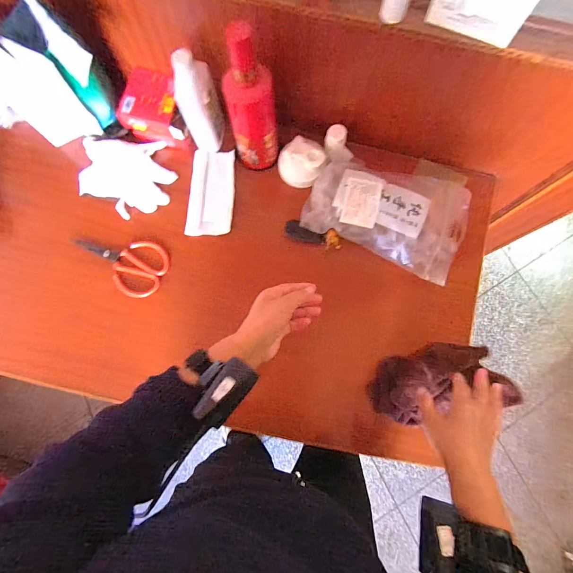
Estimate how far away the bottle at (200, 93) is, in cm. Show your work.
Edges: (181, 48), (214, 151)
Real size ~ 18.5 cm
Size in pixels = sqrt((214 - 181)**2 + (151 - 48)**2) = 108 px
Focal length ~ 320 px
Depth = focal length * real size / size in pixels = 320 * 18.5 / 108 = 54.8 cm
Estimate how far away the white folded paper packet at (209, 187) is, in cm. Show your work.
Edges: (218, 151), (208, 236)
Real size ~ 16.1 cm
Size in pixels = sqrt((218 - 208)**2 + (236 - 151)**2) = 86 px
Depth = focal length * real size / size in pixels = 320 * 16.1 / 86 = 59.9 cm
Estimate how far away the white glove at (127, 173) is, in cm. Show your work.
Edges: (78, 178), (177, 178)
Real size ~ 18.6 cm
Size in pixels = 177 - 78 = 99 px
Depth = focal length * real size / size in pixels = 320 * 18.6 / 99 = 60.1 cm
